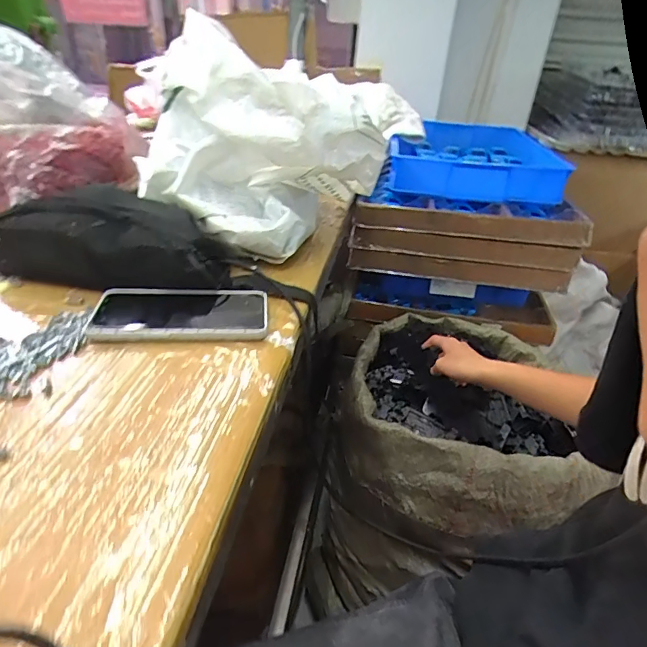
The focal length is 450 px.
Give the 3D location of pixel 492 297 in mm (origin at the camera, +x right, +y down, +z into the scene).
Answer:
(388, -60, 1022)

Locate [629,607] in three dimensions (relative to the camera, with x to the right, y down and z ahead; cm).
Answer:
(19.8, 18.3, 28.7)

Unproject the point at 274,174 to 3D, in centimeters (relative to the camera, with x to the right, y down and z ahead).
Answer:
(-6.3, -19.1, 57.1)

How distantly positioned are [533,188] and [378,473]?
26.08 inches

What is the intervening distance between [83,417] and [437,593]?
359mm

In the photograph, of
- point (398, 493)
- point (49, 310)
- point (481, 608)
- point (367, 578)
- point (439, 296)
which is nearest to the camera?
point (481, 608)

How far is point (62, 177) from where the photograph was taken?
601mm

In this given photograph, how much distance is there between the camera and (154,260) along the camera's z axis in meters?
0.453

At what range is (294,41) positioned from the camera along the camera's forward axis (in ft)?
4.352

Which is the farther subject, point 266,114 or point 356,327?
point 356,327

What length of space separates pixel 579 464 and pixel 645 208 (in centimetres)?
150.3

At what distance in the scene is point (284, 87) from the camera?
1.675ft

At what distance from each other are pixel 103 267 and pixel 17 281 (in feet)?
0.347

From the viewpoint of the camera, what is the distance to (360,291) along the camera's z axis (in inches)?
42.65

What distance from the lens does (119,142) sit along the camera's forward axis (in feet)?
2.222

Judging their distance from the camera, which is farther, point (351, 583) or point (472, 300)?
point (472, 300)

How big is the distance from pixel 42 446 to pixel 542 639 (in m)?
0.382

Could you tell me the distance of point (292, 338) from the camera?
445 millimetres

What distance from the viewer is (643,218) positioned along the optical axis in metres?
1.779

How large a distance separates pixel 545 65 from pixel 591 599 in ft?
5.751

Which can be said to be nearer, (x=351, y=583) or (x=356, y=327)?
(x=351, y=583)

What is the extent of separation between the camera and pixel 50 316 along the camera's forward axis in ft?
1.455

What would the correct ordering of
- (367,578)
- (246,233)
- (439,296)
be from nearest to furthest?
(246,233) < (367,578) < (439,296)
